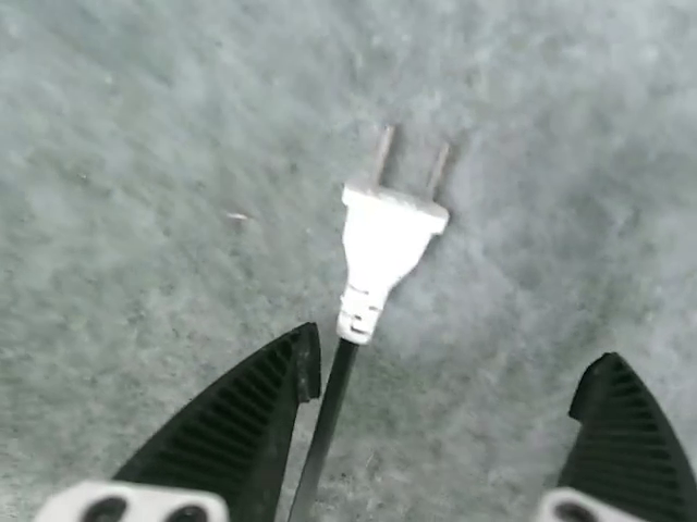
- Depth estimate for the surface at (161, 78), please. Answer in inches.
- 4.2in.
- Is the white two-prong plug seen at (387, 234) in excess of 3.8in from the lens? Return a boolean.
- True
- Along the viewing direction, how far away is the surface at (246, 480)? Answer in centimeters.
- 8.3cm.
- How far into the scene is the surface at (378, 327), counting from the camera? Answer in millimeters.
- 138mm.
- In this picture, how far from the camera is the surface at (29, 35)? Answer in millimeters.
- 102mm.
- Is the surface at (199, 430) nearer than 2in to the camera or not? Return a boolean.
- False
